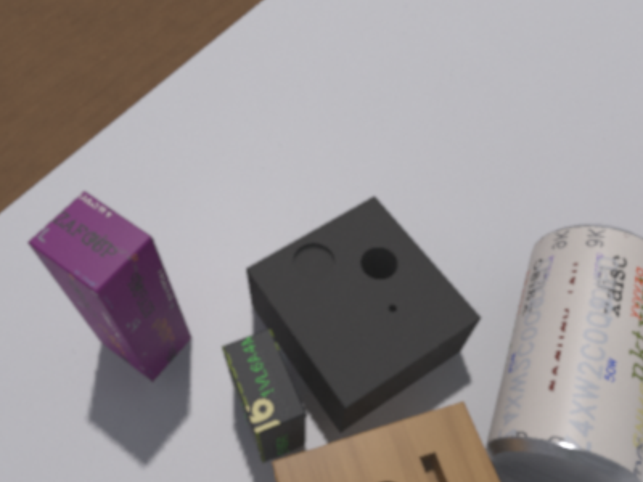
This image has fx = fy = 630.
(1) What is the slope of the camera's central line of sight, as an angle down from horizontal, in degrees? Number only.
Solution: 59
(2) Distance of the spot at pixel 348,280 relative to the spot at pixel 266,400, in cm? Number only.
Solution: 7.7
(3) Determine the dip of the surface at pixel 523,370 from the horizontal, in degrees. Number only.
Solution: 61
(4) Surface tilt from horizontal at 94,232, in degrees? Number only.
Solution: 0
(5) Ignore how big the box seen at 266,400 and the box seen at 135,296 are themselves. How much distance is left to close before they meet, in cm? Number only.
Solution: 3.6
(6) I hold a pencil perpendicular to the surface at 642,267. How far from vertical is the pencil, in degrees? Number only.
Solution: 22
